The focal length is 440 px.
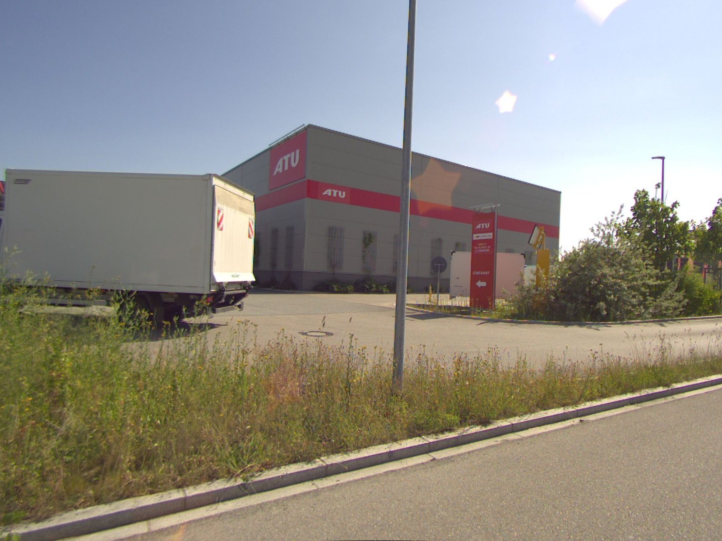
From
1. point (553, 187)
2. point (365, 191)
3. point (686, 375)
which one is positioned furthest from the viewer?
point (553, 187)

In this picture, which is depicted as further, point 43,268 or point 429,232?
point 429,232

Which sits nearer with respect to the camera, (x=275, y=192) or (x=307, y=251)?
(x=307, y=251)

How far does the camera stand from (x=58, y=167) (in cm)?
942

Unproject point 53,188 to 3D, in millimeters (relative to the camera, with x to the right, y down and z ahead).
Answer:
(-6309, -1620, 9459)

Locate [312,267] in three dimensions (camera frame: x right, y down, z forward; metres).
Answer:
(-2.77, -0.16, 25.92)

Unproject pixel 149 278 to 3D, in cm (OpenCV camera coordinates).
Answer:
(-429, 15, 924)

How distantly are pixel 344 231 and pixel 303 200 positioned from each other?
3.17m

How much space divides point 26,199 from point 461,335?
382 inches

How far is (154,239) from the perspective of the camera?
30.3ft

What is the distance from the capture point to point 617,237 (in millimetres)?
16495

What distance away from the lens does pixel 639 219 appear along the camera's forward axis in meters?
16.1

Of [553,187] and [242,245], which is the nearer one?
[242,245]

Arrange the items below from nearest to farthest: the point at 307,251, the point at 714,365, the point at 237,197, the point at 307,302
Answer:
the point at 714,365 → the point at 237,197 → the point at 307,302 → the point at 307,251

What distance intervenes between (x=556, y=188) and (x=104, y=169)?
125 ft

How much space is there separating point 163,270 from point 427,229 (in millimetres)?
23418

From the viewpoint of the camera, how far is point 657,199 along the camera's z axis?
61.1 ft

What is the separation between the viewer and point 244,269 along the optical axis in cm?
1064

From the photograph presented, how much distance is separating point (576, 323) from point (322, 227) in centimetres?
1643

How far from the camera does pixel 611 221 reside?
15.8m

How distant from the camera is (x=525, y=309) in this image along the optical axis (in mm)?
14817

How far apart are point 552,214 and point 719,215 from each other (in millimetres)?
16770

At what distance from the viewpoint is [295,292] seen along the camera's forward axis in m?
22.8
